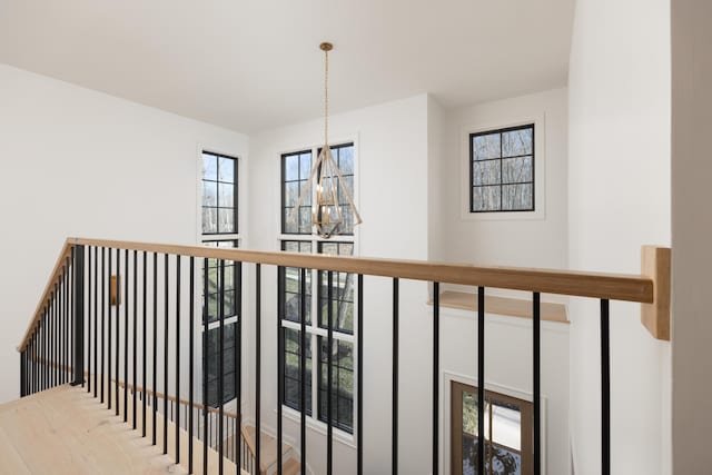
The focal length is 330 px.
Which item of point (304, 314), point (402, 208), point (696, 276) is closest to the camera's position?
point (696, 276)

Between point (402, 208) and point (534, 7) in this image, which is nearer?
point (534, 7)

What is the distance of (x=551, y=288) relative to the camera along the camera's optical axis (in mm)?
622

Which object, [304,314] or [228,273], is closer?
[304,314]

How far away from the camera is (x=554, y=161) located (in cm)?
336

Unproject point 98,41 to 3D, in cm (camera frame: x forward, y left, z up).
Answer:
(256, 201, 153)

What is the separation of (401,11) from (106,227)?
362 centimetres

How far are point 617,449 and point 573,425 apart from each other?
1.94 metres

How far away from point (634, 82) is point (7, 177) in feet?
14.0

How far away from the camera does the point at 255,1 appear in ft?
6.97

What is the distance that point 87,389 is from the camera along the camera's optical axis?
6.43 ft

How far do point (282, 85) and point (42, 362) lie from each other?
307 cm

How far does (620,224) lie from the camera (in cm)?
95

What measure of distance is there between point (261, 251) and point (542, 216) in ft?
10.8

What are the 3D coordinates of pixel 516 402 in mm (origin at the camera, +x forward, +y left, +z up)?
(3184, -1558, -1596)

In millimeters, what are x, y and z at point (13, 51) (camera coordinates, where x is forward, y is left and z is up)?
(2682, 2793, 1517)

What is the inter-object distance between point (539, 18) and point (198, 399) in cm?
549

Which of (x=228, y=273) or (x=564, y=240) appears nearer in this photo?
(x=564, y=240)

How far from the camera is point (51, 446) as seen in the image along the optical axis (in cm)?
149

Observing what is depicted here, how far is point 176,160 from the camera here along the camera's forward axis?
13.8 feet

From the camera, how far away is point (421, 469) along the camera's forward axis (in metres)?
3.53

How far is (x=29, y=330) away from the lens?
2512 mm

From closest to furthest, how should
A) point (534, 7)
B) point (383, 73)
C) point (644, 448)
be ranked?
point (644, 448)
point (534, 7)
point (383, 73)
